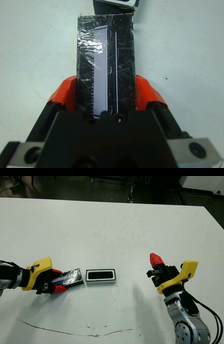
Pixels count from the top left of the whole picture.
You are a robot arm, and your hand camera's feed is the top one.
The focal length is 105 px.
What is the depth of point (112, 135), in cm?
4.8
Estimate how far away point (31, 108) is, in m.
0.12
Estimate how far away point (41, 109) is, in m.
0.12
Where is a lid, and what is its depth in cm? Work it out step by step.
Location: (105, 63)
Edge pixels: (77, 67), (134, 64)
Size in pixels = √((134 − 77)² + (67 − 64)²) = 57 px
Physical size ≈ 5.7 cm
Distance from the camera = focal length × physical size ÷ size in pixels = 105 × 5.7 ÷ 57 = 10.5 cm
